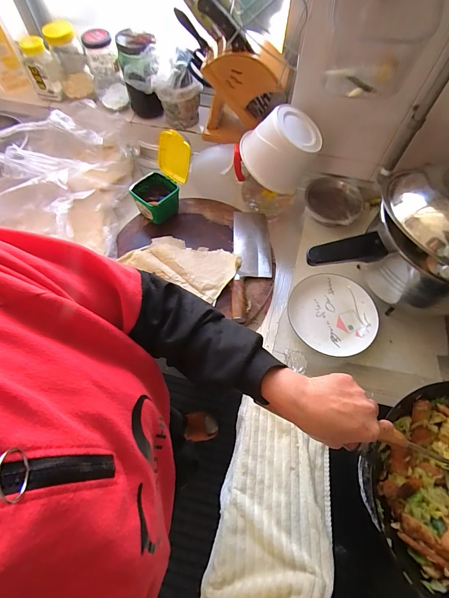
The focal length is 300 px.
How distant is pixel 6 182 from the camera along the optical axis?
0.70 meters

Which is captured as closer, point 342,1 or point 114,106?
point 342,1

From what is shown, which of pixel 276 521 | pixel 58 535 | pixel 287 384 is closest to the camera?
pixel 58 535

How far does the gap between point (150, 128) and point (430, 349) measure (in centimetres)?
93.3

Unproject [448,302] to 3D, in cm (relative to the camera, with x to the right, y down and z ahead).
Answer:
(43.7, 0.7, 59.5)

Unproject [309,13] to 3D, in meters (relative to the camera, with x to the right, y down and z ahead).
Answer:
(0.167, -0.559, 0.596)

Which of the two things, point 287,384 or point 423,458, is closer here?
point 287,384

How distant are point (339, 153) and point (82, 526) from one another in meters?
0.88

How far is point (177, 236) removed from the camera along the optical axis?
2.462 feet

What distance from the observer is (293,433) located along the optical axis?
592 millimetres

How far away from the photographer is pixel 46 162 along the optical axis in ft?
2.27

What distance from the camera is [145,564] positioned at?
251mm

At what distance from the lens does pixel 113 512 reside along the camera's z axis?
0.23 m

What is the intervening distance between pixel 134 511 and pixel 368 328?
602 millimetres

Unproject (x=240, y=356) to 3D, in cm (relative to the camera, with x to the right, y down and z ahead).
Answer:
(1.8, 6.5, 34.1)

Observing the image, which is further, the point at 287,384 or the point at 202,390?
the point at 202,390

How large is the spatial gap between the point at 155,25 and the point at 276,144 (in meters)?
0.44

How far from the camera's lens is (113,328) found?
12.01 inches

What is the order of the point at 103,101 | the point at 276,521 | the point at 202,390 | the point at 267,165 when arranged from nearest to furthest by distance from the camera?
1. the point at 276,521
2. the point at 267,165
3. the point at 103,101
4. the point at 202,390

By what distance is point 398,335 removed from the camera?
2.357 feet

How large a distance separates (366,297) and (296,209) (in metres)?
0.30

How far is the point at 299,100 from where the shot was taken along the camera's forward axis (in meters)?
0.70

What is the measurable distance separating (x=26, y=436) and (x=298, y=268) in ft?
2.18
